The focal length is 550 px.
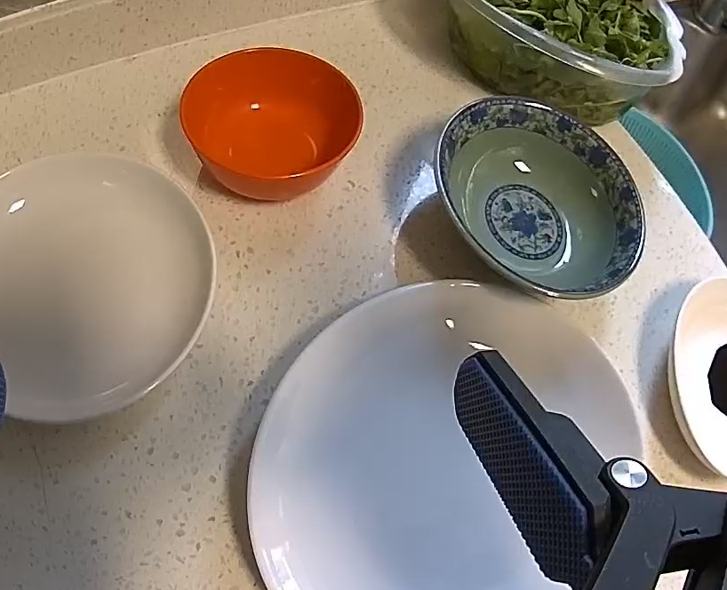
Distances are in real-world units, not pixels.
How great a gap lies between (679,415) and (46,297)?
38.1cm

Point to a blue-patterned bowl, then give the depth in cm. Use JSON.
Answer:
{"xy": [539, 199], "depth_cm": 36.3}

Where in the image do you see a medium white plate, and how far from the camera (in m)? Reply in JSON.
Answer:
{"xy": [68, 279], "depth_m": 0.283}

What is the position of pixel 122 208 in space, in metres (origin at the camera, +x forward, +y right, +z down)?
(0.309, -0.145, -0.051)

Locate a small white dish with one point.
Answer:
(724,314)

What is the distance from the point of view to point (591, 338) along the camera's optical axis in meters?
0.31

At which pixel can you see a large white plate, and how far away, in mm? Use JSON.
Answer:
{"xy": [406, 483], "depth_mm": 276}

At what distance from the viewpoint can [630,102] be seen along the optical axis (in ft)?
1.30

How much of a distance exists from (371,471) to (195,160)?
218mm

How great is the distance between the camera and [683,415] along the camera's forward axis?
293 millimetres

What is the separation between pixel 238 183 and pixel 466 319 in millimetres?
149

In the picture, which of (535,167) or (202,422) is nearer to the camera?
(202,422)

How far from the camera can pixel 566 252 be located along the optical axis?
1.139 feet

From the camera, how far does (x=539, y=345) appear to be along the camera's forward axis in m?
0.31

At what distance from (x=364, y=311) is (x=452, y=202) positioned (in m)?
0.08

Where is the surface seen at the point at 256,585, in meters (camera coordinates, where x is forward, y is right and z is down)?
(0.237, -0.043, 0.141)

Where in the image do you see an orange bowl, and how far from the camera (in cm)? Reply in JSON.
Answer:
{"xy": [273, 123], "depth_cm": 34.7}

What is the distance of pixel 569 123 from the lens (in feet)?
1.14

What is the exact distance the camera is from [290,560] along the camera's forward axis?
9.13 inches

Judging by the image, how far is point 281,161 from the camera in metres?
0.34

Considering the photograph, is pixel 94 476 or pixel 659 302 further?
pixel 659 302
